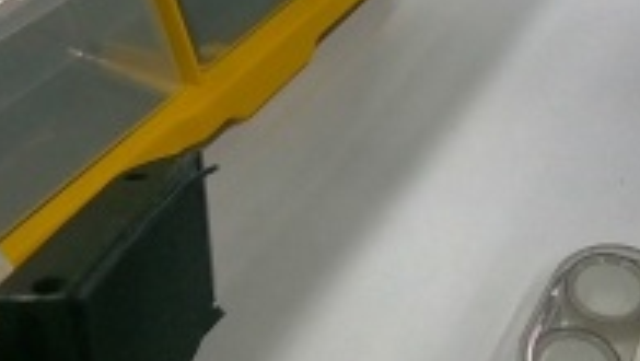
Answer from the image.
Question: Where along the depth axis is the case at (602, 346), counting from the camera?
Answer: Roughly 19.5cm.

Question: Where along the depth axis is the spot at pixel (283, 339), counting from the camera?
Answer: Roughly 23.7cm.

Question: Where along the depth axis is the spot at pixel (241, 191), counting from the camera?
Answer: Roughly 29.1cm.

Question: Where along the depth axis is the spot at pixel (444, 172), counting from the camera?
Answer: Roughly 27.8cm.

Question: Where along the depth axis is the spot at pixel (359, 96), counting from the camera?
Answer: Roughly 32.3cm.

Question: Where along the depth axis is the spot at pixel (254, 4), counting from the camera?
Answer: Roughly 32.1cm.

